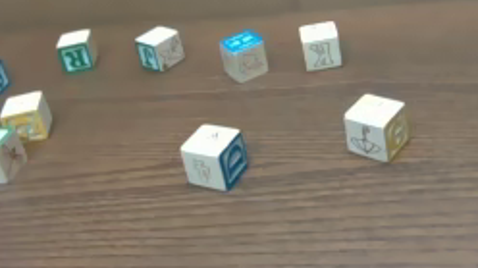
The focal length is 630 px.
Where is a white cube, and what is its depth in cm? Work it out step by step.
Location: (378, 126)
Endpoints: (345, 128), (409, 128)
Size in pixels = 409 - 345 = 64 px
True size: about 4.2 cm
Distance from the camera = focal length * true size / size in pixels = 630 * 4.2 / 64 = 41.3 cm
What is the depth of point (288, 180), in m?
0.408
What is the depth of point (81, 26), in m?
0.739
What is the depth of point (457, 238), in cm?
33.8
